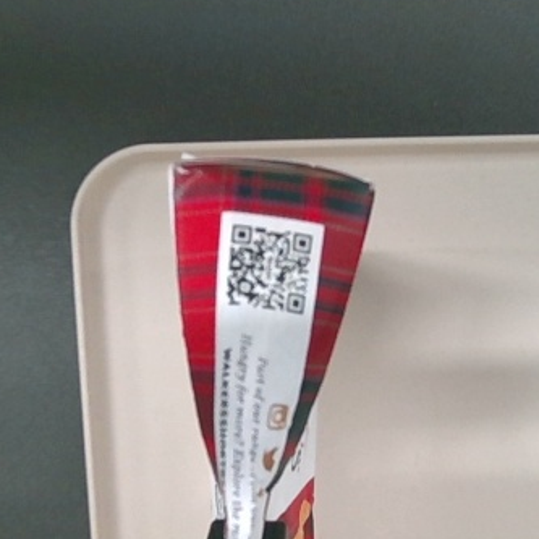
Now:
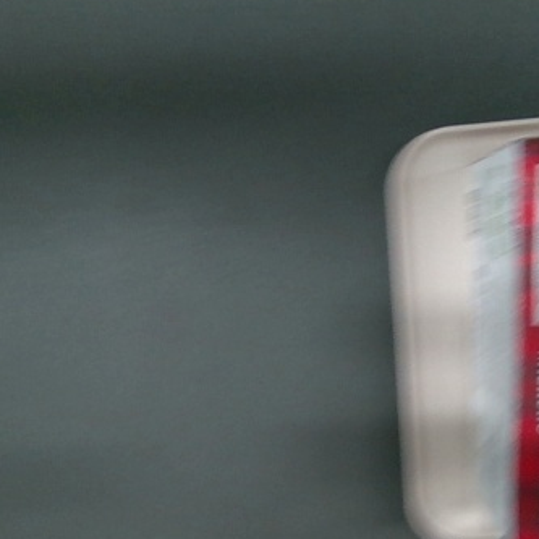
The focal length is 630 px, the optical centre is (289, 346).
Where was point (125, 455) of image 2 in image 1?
out of view
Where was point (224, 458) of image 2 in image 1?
out of view
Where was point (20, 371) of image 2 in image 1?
out of view
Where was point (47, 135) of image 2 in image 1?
out of view
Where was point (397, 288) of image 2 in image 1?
[84, 366]
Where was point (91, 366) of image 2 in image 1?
out of view
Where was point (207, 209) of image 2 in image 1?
out of view
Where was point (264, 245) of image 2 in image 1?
out of view
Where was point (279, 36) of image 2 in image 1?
out of view
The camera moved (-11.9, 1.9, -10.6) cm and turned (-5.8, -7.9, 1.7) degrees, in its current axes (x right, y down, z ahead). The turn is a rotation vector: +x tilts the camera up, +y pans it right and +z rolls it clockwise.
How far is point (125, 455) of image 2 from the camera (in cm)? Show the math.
Same point in image 1: out of view, so can't triangulate
Depth by eye: about 42.7 cm
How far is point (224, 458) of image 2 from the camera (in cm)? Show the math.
Same point in image 1: out of view, so can't triangulate
Depth by eye: about 42.2 cm
